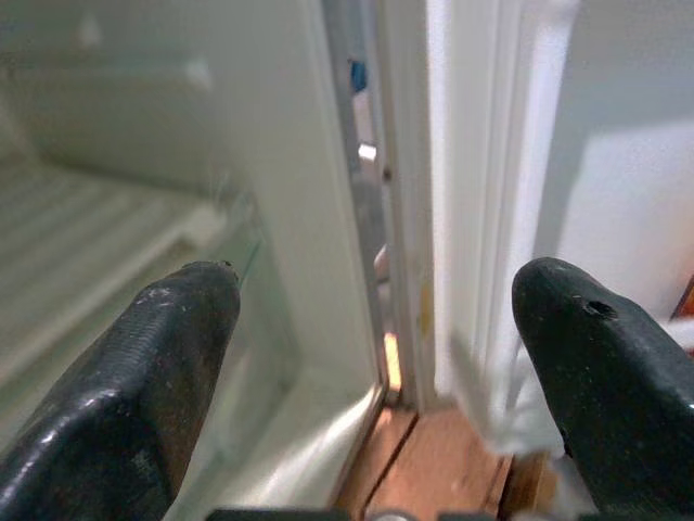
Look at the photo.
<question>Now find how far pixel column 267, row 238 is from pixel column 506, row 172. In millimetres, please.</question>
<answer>Just about 212 mm.</answer>
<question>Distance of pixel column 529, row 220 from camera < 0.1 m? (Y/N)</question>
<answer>N.</answer>
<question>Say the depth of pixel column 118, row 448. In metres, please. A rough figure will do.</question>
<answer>Close to 0.06 m.</answer>
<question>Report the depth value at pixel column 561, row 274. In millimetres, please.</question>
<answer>Pixel column 561, row 274 sits about 89 mm away.</answer>
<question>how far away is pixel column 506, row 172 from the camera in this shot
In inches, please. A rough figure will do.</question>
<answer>Roughly 7 in.</answer>
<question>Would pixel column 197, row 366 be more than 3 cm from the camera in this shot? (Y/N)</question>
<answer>Y.</answer>
